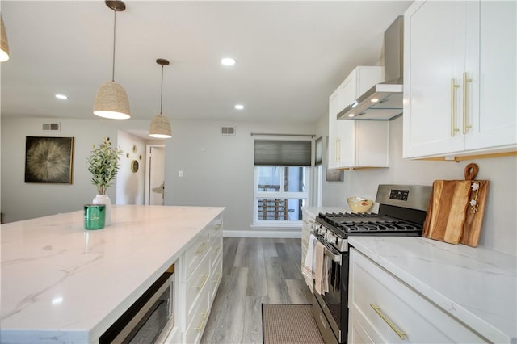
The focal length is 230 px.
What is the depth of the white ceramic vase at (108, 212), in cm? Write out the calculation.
Opposite edges: (96, 195), (111, 221)
Physical span ≈ 20.9 cm
Span in the image = √((111 − 96)² + (221 − 195)²) = 30 px
Distance = focal length × physical span ÷ span in the image = 230 × 20.9 ÷ 30 = 160.2 cm
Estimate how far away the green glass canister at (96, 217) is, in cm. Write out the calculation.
Opposite edges: (94, 204), (94, 230)
Physical span ≈ 15.9 cm
Span in the image = 230 − 204 = 26 px
Distance = focal length × physical span ÷ span in the image = 230 × 15.9 ÷ 26 = 140.7 cm
